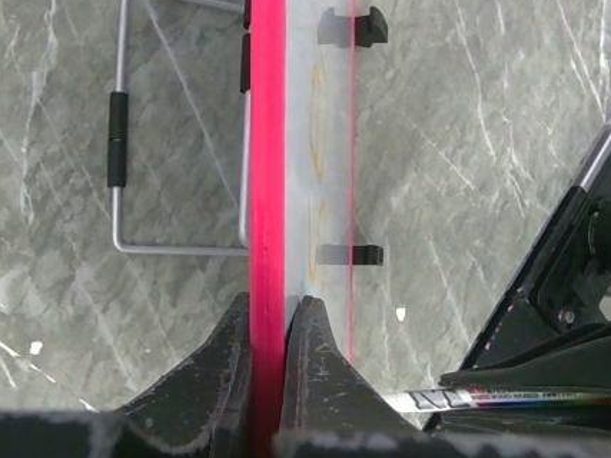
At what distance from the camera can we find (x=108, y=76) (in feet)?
1.14

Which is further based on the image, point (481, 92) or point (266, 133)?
point (481, 92)

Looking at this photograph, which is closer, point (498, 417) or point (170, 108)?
point (498, 417)

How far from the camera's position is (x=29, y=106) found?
0.33 meters

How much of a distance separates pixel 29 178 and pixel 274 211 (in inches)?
10.20

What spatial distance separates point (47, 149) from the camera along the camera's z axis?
0.33m

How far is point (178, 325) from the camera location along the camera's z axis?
14.40 inches

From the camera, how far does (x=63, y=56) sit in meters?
0.34

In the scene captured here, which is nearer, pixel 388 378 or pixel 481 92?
pixel 388 378

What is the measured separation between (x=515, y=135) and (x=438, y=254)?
0.13 m

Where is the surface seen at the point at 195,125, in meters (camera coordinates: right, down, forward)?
(-0.066, -0.062, 0.372)

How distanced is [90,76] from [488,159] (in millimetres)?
306

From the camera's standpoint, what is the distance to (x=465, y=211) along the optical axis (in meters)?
0.48

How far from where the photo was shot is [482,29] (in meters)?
0.49

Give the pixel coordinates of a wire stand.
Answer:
(118, 139)

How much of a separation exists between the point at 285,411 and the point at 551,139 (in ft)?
1.67

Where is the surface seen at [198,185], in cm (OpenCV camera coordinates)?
(-6.4, -2.6, 37.2)

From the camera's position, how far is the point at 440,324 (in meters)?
0.47
